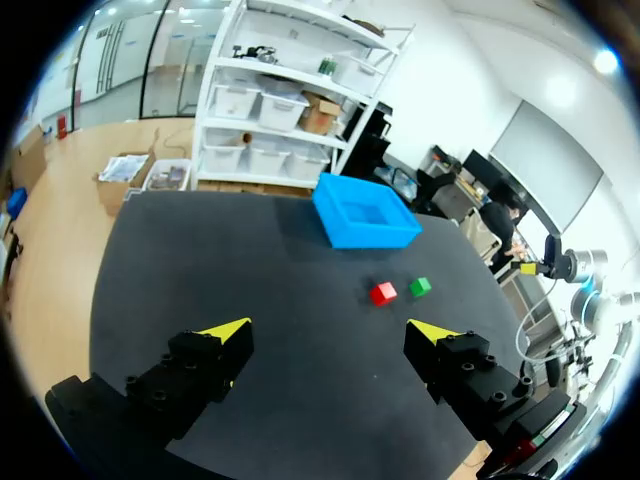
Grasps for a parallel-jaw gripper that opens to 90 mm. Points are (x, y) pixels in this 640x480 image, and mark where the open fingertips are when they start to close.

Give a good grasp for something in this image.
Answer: [[374, 284], [388, 309]]

